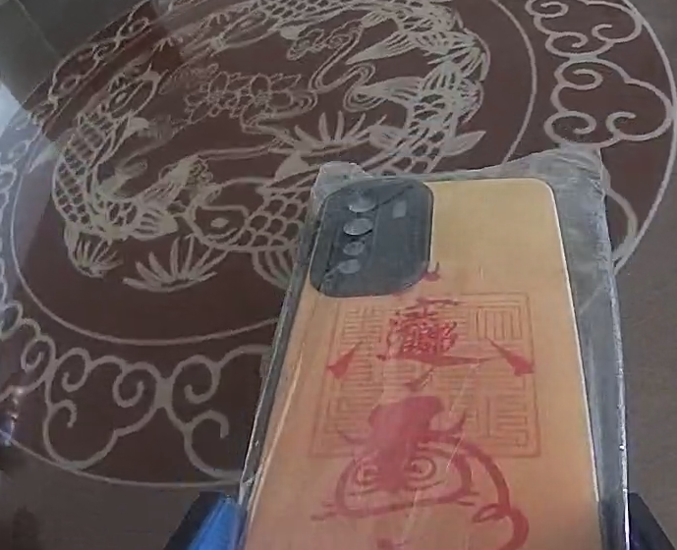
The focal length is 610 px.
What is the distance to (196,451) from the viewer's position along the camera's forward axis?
179mm

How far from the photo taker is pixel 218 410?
185 mm

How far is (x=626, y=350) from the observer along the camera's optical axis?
0.511ft

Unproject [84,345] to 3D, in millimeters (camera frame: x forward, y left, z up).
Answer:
(217, 98, -24)

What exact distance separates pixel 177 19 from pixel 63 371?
0.226m

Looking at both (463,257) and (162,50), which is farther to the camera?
(162,50)

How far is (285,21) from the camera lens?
0.967 feet

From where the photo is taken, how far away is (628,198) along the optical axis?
182 millimetres

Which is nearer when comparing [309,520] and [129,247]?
[309,520]

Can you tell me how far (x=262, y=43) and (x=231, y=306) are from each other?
152mm

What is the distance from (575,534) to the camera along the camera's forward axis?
0.317 ft

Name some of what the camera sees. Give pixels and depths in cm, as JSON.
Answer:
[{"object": "phone case", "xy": [434, 457], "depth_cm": 11.2}]

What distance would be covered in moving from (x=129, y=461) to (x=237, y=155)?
127 mm

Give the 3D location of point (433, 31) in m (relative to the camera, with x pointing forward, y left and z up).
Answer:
(0.256, -0.040, 0.110)

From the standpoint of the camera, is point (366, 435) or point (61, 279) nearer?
point (366, 435)

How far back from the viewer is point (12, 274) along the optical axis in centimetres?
25.6

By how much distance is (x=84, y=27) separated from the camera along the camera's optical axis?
1.250ft

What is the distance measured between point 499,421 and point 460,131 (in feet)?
0.437
